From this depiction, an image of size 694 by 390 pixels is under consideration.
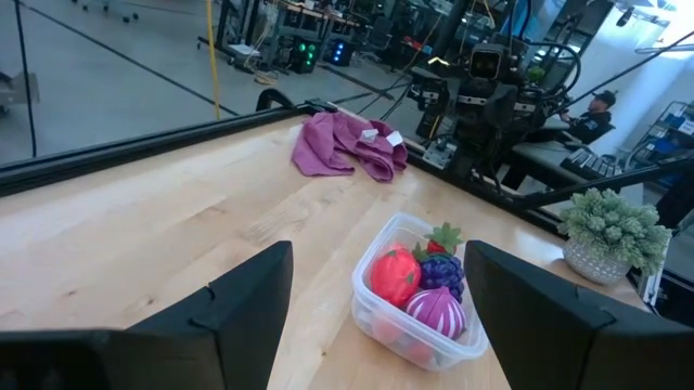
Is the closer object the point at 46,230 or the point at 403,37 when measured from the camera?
the point at 46,230

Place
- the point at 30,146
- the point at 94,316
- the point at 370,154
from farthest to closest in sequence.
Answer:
the point at 30,146 > the point at 370,154 > the point at 94,316

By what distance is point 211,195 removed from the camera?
0.40 m

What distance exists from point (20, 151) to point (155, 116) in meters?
0.81

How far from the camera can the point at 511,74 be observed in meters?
0.57

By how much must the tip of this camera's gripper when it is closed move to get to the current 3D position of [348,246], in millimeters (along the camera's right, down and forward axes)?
(-12, 38, 305)

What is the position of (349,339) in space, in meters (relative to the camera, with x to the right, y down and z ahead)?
(0.000, 0.121, 0.299)

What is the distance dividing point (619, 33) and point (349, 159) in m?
5.76

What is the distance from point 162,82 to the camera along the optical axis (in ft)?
9.15

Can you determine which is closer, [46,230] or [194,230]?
[46,230]

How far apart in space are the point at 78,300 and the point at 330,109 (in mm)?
645

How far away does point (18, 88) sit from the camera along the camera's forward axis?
173.4 cm

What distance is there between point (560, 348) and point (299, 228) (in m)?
0.36

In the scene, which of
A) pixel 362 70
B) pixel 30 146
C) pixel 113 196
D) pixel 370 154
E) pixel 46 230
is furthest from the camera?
pixel 362 70

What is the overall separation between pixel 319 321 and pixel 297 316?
0.064 feet

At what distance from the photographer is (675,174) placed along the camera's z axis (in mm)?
612

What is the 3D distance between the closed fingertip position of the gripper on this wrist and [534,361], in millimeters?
49

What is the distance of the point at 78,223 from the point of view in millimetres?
299

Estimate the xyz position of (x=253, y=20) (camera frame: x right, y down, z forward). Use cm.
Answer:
(-118.5, -218.6, 427.9)

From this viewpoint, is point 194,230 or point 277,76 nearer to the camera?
point 194,230

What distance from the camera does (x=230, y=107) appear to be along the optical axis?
2.87m

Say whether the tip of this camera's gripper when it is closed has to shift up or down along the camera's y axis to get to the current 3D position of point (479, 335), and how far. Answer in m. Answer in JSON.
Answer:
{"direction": "down", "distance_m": 0.092}

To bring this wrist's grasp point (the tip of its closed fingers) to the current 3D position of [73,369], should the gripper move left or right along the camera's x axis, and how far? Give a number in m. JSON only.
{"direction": "left", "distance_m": 0.038}

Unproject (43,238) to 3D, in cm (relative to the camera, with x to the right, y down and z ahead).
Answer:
(-24.2, 3.2, 27.4)

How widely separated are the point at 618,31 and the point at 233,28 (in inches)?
198.45

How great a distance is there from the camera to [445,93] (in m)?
0.55

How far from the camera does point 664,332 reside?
5.4 centimetres
